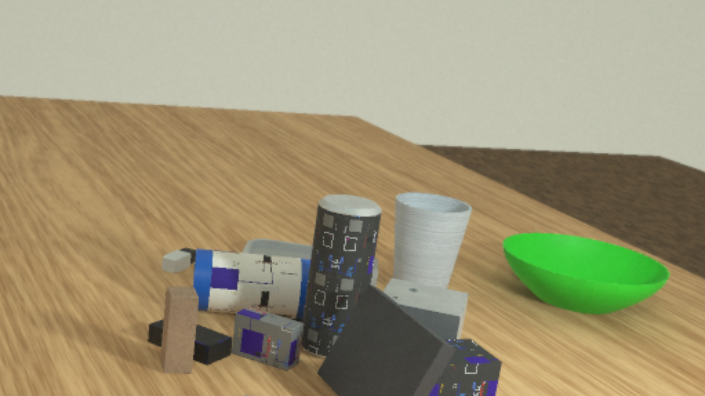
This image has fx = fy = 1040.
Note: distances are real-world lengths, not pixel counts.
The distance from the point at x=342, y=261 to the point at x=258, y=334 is 9.1 centimetres.
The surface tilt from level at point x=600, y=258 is 52 degrees.
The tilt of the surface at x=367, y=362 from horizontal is 65 degrees.
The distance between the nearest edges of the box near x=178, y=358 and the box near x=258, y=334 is 4.4 centimetres.
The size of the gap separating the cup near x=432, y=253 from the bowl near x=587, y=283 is 5.7 centimetres.
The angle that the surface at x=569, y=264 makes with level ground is 43 degrees.
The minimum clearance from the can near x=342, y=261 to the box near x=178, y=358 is 10.5 centimetres.
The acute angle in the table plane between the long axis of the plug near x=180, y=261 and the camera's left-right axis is 70 degrees.
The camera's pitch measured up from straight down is 77 degrees.
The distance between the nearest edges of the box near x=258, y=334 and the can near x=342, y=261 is 2.0 centimetres.
